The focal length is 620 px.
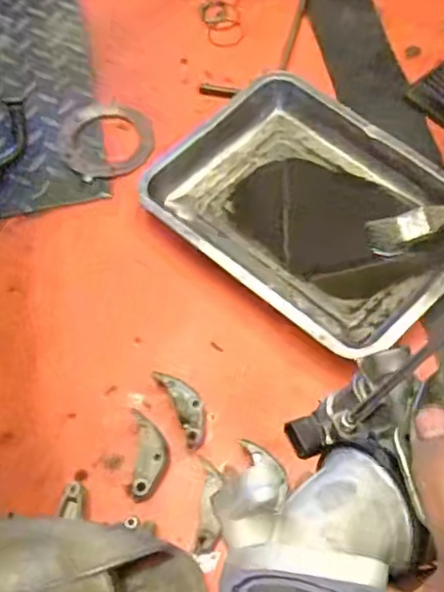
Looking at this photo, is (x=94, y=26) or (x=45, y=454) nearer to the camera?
(x=45, y=454)

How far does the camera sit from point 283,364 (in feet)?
2.15

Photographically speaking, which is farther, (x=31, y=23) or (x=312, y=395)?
(x=31, y=23)

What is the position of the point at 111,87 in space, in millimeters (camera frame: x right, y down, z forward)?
(-143, -268, 888)

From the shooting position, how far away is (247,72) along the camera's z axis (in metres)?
0.91

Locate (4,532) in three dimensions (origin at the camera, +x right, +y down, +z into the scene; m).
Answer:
(-0.193, 0.210, 0.535)

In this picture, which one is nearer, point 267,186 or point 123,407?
point 123,407

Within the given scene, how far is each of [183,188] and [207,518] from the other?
39.9 centimetres

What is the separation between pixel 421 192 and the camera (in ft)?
2.40

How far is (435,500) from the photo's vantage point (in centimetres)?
19.7

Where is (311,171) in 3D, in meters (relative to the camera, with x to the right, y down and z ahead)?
(0.110, -0.145, 0.783)

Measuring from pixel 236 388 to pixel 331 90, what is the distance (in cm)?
47.2

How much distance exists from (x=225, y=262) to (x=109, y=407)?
195 mm

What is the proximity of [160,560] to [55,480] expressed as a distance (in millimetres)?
147

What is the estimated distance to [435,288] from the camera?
648 millimetres

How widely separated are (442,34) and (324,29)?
0.16 m

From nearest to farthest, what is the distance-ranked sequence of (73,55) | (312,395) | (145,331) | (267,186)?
1. (312,395)
2. (145,331)
3. (267,186)
4. (73,55)

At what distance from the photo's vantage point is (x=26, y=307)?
73.1 cm

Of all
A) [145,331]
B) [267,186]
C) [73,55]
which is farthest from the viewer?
[73,55]

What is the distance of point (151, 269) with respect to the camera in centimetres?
73.7

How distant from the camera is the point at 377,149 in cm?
75.4

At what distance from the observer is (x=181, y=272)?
736 mm

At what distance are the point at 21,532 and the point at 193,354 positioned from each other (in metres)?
0.25
